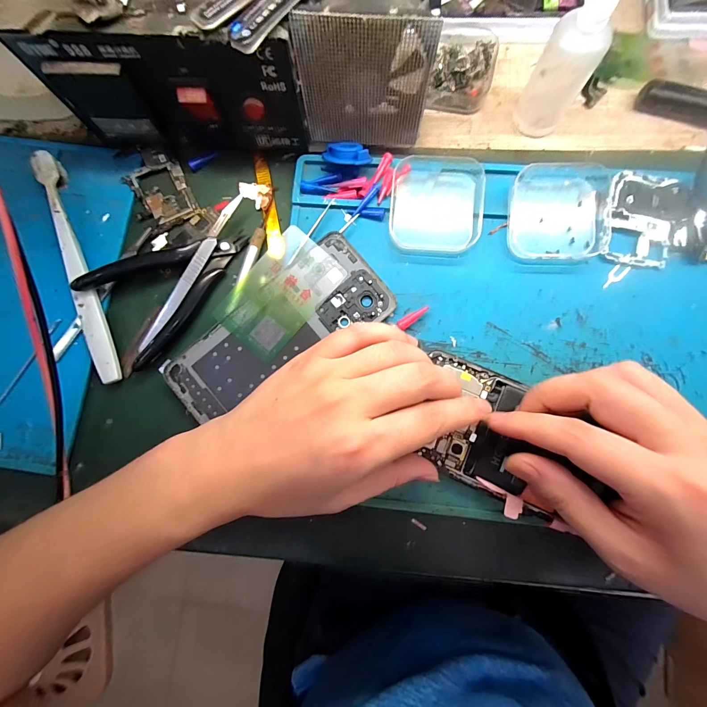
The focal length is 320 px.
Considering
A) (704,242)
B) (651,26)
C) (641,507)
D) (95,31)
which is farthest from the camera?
(651,26)

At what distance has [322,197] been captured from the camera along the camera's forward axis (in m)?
0.240

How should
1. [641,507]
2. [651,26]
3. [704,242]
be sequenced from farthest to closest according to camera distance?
1. [651,26]
2. [704,242]
3. [641,507]

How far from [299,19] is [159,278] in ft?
0.598

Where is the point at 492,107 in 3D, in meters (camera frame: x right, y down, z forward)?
(0.110, -0.195, 0.255)

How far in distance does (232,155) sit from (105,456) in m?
0.241

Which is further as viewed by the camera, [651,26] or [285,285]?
[651,26]

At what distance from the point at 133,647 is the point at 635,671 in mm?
1141

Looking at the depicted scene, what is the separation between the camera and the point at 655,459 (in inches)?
5.47

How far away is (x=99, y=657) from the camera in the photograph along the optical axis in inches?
33.81

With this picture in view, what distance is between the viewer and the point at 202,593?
37.52 inches

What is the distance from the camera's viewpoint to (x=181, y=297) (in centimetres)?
23.0

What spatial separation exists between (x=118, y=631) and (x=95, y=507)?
3.614 ft

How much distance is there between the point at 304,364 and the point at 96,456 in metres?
0.172

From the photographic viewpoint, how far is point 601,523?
155mm

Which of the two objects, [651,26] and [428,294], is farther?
[651,26]

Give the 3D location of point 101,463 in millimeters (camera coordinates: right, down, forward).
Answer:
(-177, 78, 226)

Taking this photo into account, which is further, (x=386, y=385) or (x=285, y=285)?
(x=285, y=285)

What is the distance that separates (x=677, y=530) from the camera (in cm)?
13.2

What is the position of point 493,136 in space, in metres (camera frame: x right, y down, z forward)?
(0.109, -0.168, 0.250)

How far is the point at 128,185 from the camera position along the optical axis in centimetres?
24.9

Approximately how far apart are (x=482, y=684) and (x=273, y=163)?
1.556 ft

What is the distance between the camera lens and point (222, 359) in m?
0.222
